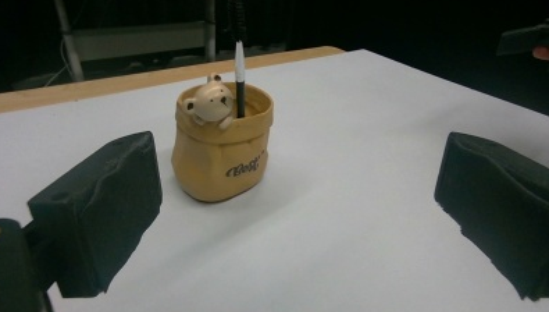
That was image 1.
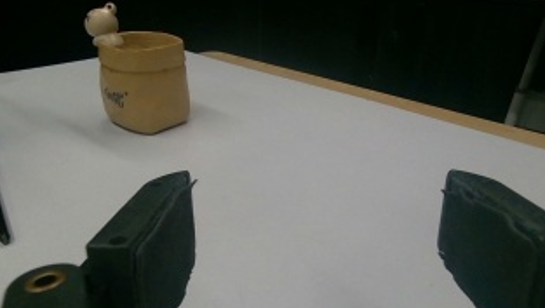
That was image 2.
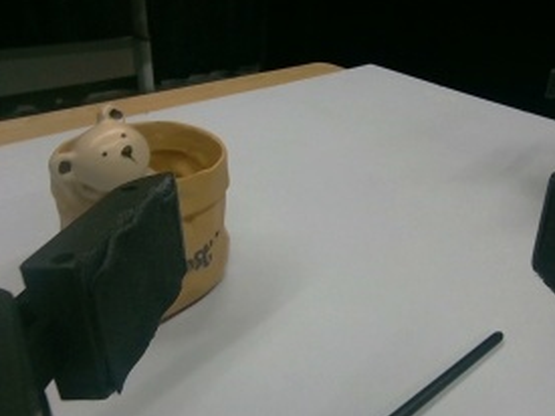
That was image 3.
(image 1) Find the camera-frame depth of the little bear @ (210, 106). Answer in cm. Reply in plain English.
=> 19.8 cm or so.
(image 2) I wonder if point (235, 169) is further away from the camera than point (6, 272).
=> Yes.
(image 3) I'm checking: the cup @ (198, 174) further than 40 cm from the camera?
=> No.
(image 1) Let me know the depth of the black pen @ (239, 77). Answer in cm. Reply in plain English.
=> Roughly 21.2 cm from the viewpoint.
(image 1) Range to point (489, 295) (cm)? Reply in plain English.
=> Roughly 21.3 cm from the viewpoint.
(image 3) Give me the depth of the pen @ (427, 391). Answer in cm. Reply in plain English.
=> 19.1 cm or so.
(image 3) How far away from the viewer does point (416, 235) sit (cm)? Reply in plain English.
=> I'd say 30.4 cm.
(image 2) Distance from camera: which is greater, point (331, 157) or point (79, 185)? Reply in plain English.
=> I think point (331, 157).
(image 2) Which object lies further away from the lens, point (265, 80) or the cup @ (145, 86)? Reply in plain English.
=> Point (265, 80) is further.
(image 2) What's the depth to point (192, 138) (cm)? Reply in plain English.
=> 34.9 cm, roughly.
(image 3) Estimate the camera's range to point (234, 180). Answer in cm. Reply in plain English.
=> The camera is 35.3 cm from point (234, 180).
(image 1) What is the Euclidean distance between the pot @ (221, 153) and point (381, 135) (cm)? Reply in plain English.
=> It comes to 24.0 cm.
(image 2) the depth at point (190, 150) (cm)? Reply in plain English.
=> That's 32.8 cm.
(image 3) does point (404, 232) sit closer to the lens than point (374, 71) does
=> Yes.
